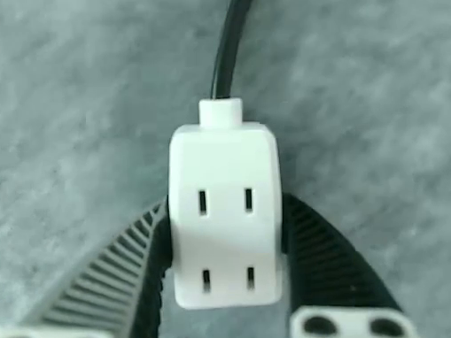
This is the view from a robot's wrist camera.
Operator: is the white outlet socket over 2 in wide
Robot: No.
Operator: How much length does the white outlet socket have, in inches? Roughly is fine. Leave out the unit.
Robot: 2
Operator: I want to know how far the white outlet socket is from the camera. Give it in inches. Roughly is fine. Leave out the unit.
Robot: 4
